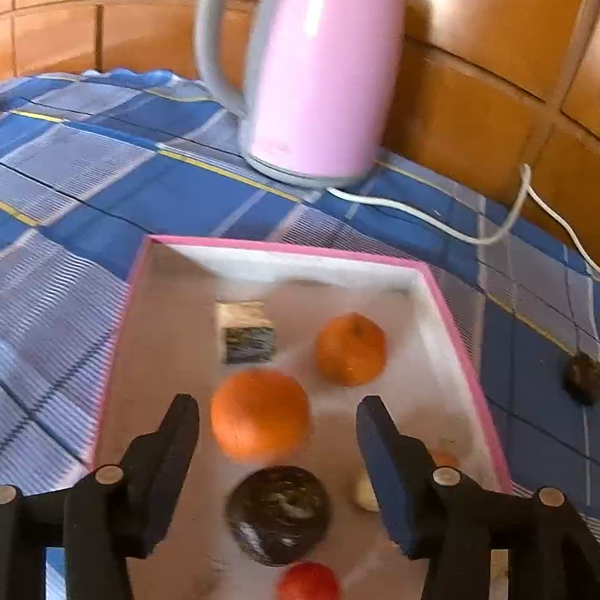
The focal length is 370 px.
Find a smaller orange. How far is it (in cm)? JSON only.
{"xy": [350, 348], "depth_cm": 18.3}
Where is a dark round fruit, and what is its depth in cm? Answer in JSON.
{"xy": [279, 513], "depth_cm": 12.9}
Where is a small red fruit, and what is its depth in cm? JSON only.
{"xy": [308, 589], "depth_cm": 10.9}
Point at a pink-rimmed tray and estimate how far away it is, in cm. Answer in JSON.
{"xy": [410, 327], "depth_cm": 24.0}
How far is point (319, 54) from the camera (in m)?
0.25
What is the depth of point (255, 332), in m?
0.18
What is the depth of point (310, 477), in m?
0.14
